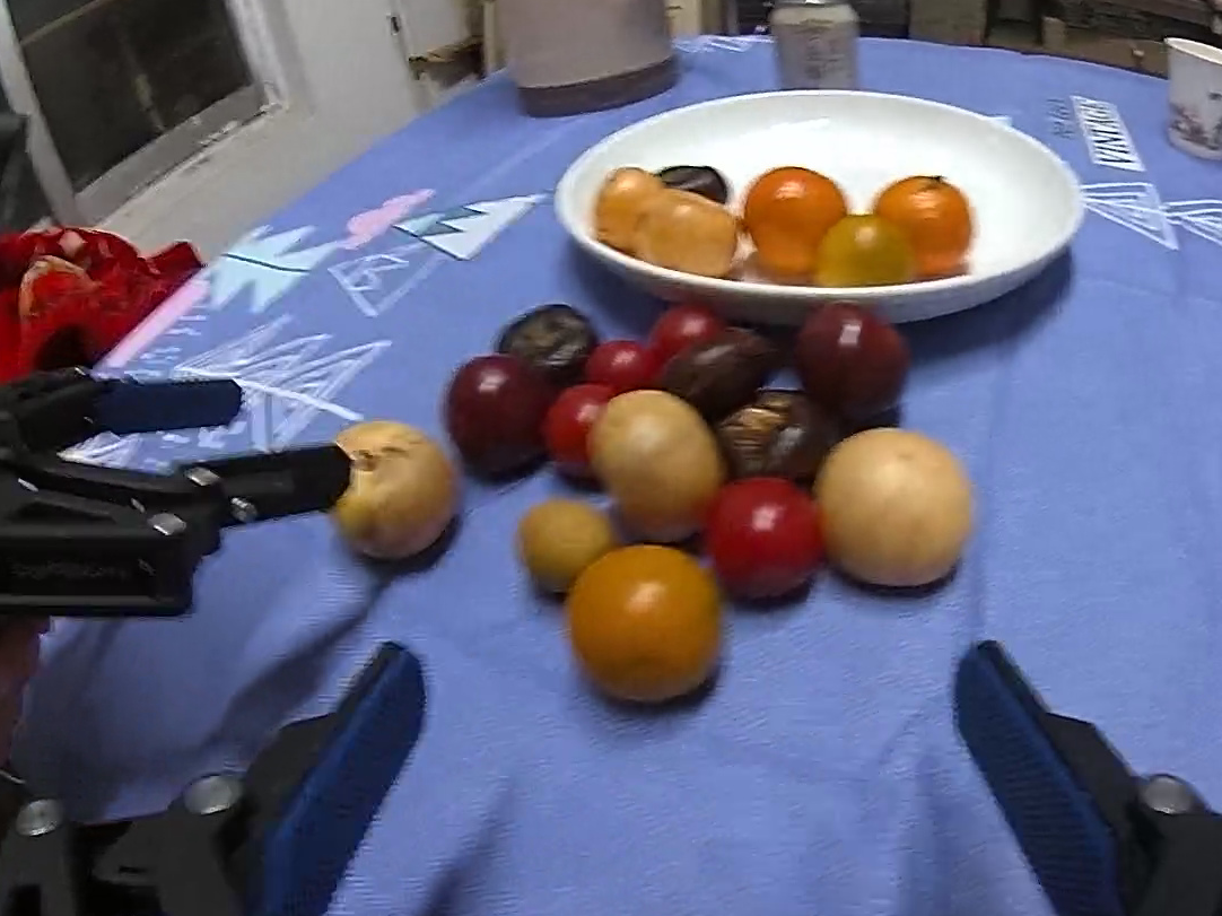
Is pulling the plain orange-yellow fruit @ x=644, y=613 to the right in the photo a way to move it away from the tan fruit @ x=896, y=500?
No.

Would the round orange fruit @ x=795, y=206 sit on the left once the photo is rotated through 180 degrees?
Yes.

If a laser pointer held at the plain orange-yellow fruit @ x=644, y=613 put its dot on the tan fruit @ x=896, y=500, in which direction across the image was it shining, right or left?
Right.

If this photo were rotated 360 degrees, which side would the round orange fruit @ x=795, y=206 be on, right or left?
Right.

